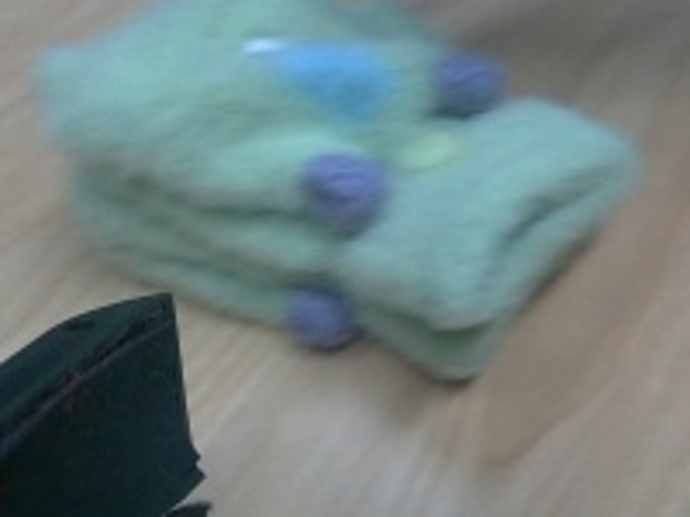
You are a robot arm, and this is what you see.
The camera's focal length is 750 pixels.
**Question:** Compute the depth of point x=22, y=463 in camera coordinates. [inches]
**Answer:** Around 2.6 inches

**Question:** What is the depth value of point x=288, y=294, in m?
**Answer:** Around 0.162 meters

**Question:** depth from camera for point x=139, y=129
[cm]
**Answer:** Around 15.1 centimeters

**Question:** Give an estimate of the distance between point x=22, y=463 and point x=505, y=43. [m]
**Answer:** Around 0.208 meters

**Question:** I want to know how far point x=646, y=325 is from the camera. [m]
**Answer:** Around 0.154 meters

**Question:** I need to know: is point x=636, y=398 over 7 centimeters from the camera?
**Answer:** Yes

